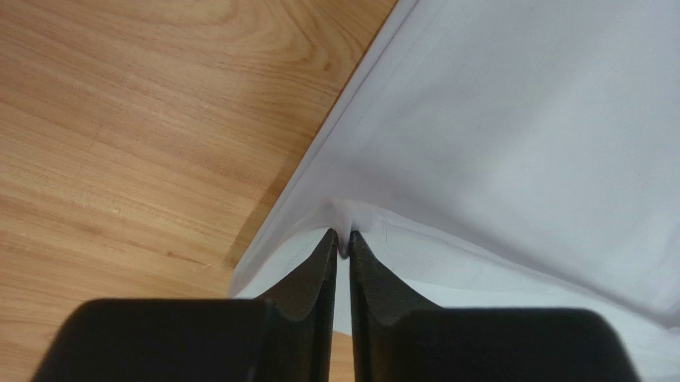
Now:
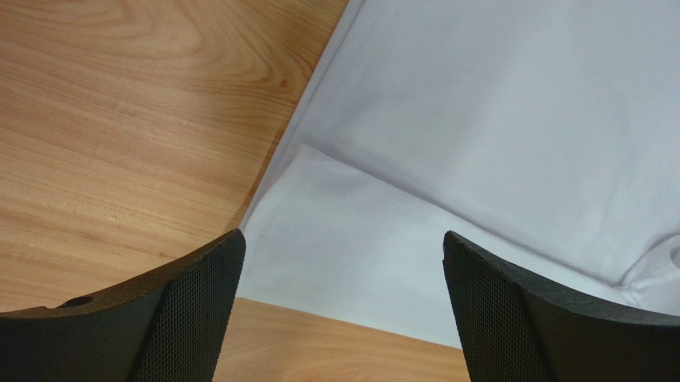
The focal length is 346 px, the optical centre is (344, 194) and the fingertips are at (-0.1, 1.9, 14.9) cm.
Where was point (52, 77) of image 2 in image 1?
[49, 39]
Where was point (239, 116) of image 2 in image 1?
[270, 102]
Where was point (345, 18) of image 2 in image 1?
out of view
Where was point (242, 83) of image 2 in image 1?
[278, 63]
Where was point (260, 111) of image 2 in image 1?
[295, 98]
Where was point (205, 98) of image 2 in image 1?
[231, 78]
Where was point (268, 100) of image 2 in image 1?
[306, 85]
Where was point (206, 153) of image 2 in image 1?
[228, 143]
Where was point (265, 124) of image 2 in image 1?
[299, 114]
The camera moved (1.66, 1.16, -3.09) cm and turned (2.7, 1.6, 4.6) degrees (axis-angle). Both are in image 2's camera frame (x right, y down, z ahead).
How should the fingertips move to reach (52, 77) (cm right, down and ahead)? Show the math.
Match in image 1: (49, 39)
Lens distortion: small
Without the rotation = (49, 39) rotated by (-2.7, -1.6, -4.6) degrees = (27, 79)
Shift in x = 27 − 52 = -25 px
Pixels from centre = 27 − 344 = -317 px
Depth = (focal length × move right − pixels from centre × move ahead) / shift = (346 × 1.66 − (-317) × (-3.09)) / (-25) = (574.36 − 979.53) / (-25) = -405.17 / (-25) = 16.2 cm
Right of the camera ≈ -13.9 cm
Down from the camera ≈ -5.6 cm
From the fingertips = (right, down, depth) − fingertips = (-13.9, -5.6, 16.2) − (-0.1, 1.9, 14.9) = (-13.8, -7.5, 1.3) cm
Is that point where the fingertips would close? no
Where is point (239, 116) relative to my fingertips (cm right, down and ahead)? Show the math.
Match in image 1: (270, 102)
Lens distortion: small
Without the rotation = (270, 102) rotated by (-2.7, -1.6, -4.6) degrees = (254, 125)
Shift in x = 254 − 239 = 15 px
Pixels from centre = 254 − 344 = -90 px
Depth = (focal length × move right − pixels from centre × move ahead) / shift = (346 × 1.66 − (-90) × (-3.09)) / 15 = (574.36 − 278.1) / 15 = 296.26 / 15 = 19.8 cm
Right of the camera = (x − centre x) × depth / focal length = (239 − 344) × 19.8 / 346 = -6.0 cm
Down from the camera = (y − centre y) × depth / focal length = (116 − 194) × 19.8 / 346 = -4.5 cm
From the fingertips = (right, down, depth) − fingertips = (-6.0, -4.5, 19.8) − (-0.1, 1.9, 14.9) = (-5.9, -6.4, 4.9) cm
Is that point where the fingertips would close? no
